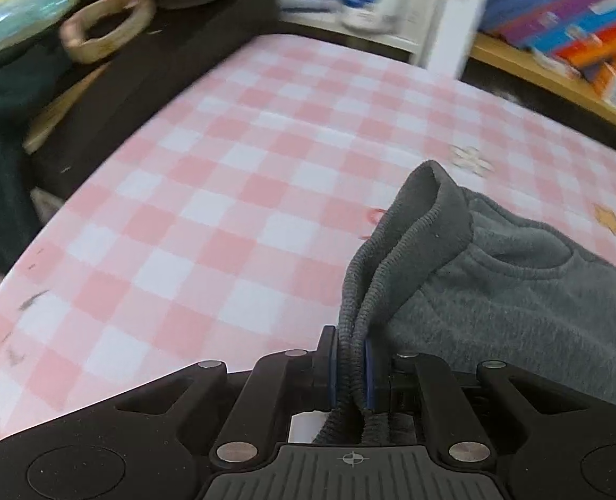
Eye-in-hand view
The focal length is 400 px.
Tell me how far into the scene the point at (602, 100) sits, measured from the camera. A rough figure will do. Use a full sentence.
The camera sees the point at (602, 100) at a depth of 14 inches.

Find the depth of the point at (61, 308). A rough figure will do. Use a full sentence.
The distance between the lens and the point at (61, 308) is 7 inches.

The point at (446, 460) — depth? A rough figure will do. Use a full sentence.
The point at (446, 460) has a depth from the camera of 2 inches.

